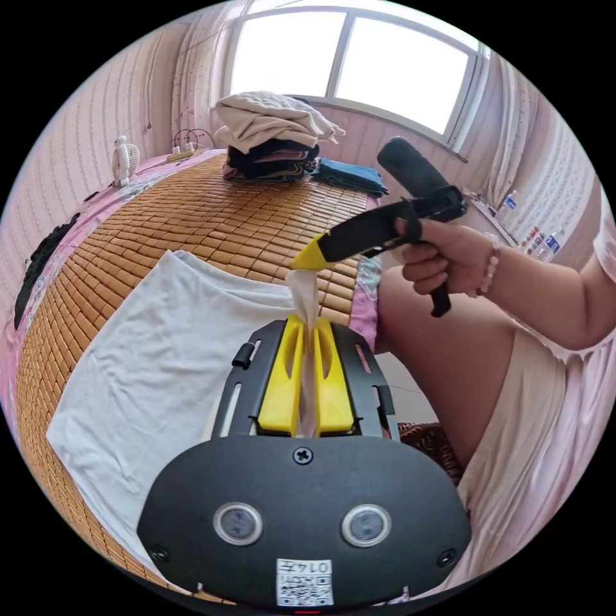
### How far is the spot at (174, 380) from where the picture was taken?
approximately 0.182 m

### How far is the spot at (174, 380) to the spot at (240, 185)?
approximately 0.634 m

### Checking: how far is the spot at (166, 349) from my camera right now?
approximately 0.199 m

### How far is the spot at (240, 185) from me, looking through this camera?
approximately 0.508 m

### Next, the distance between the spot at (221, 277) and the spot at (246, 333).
approximately 0.119 m

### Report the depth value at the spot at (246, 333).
approximately 0.233 m

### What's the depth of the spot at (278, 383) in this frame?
approximately 0.075 m

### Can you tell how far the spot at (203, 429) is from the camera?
approximately 0.160 m

